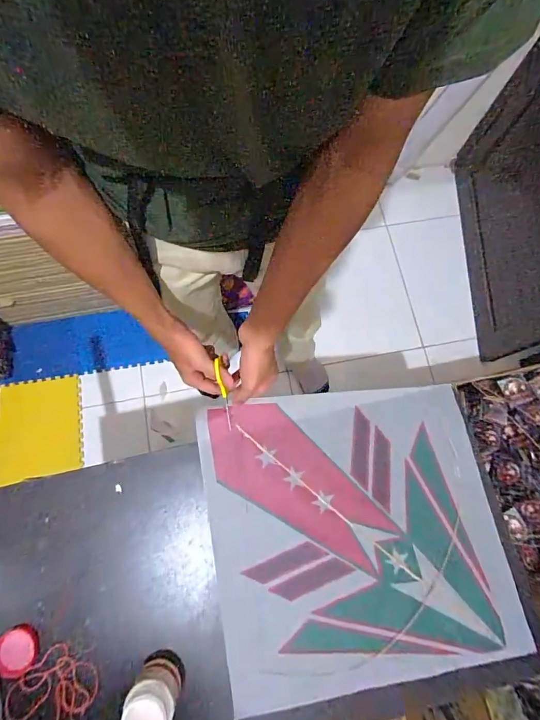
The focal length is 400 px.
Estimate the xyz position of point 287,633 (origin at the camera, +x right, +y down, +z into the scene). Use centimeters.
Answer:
(2.4, 37.9, 58.1)

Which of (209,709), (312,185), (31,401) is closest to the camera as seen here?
(312,185)

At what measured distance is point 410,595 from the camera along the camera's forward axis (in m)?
0.59

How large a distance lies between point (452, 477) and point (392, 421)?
0.12 metres

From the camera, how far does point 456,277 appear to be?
5.043 feet

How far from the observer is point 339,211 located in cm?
40.1

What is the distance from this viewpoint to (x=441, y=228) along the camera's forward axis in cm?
159.6

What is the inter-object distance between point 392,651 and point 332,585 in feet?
0.36

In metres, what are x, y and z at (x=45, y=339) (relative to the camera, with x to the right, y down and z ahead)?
(-0.758, -0.074, 1.315)

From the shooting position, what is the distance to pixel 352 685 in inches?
22.51

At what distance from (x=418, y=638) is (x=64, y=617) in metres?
0.49

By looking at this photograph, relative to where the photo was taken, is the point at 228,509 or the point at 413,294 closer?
the point at 228,509

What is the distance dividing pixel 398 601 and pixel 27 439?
3.862ft

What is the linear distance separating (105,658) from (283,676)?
0.24 metres

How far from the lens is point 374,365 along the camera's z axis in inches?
60.40

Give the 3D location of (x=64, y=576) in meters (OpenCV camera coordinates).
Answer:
(-0.289, 0.302, 0.570)

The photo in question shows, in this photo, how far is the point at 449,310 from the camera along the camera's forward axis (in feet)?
4.92

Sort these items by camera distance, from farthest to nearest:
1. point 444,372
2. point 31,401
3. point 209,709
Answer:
point 444,372
point 31,401
point 209,709

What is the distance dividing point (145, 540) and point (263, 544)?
0.17m

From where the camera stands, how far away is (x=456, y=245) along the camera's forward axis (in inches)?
61.49

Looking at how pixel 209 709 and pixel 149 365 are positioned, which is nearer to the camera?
pixel 209 709

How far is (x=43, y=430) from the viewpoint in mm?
1285

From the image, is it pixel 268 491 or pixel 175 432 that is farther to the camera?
pixel 175 432
